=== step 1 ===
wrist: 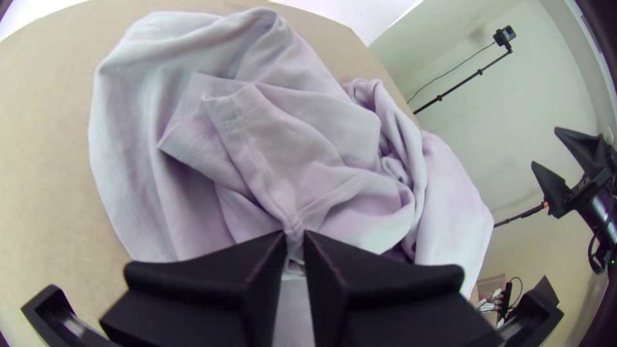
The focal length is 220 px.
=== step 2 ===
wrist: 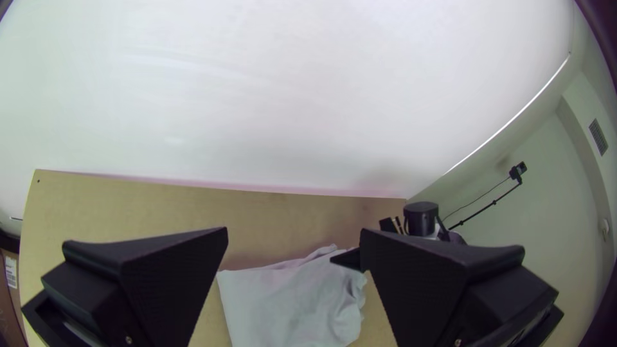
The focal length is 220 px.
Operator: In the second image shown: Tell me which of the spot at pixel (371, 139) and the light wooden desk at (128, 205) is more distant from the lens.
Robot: Measured from the camera, the farther of the spot at pixel (371, 139) and the light wooden desk at (128, 205) is the spot at pixel (371, 139).
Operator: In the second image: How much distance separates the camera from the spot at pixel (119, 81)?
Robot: The distance between the lens and the spot at pixel (119, 81) is 20.9 centimeters.
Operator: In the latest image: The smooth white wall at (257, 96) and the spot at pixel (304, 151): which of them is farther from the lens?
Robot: Looking at the smooth white wall at (257, 96) and the spot at pixel (304, 151), the one further back is the spot at pixel (304, 151).
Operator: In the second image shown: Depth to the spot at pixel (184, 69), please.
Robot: The camera's distance to the spot at pixel (184, 69) comes out to 23.9 centimeters.
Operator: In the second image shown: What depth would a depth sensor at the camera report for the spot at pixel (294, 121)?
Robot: From where the picture was taken, the spot at pixel (294, 121) is about 38.4 centimeters away.
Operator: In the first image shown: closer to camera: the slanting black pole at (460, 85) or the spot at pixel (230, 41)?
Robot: Comparing the slanting black pole at (460, 85) with the spot at pixel (230, 41), the nearer to the camera is the spot at pixel (230, 41).
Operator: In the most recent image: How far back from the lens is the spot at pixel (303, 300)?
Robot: Seen from the camera, the spot at pixel (303, 300) lies at a depth of 39.6 centimeters.
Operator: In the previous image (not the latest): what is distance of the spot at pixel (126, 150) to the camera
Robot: The range from the camera to the spot at pixel (126, 150) is 10.2 centimeters.
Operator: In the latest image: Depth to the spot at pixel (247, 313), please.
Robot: The spot at pixel (247, 313) lies at roughly 34.0 centimeters from the camera.
